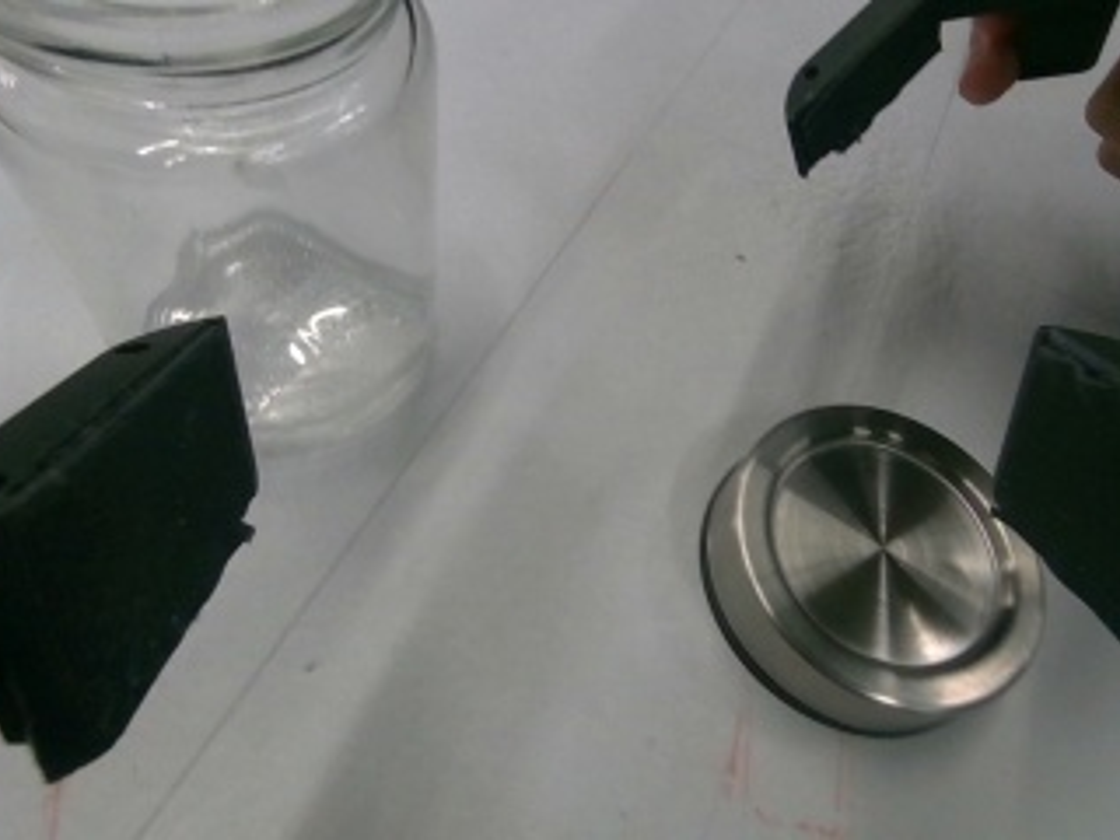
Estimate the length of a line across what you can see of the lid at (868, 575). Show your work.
True size ≈ 6.8 cm
Edges: (779, 426), (951, 714)
Size in the image = √((951 − 779)² + (714 − 426)²) = 335 px
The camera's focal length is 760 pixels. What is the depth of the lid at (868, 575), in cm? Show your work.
Depth = focal length × true size ÷ size in the image = 760 × 6.8 ÷ 335 = 15.4 cm
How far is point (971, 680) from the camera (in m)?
0.152
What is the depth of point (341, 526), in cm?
16.8
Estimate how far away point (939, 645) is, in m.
0.156
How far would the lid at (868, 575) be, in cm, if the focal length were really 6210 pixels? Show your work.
Depth = focal length × true size ÷ size in the image = 6210 × 6.8 ÷ 335 = 126.1 cm
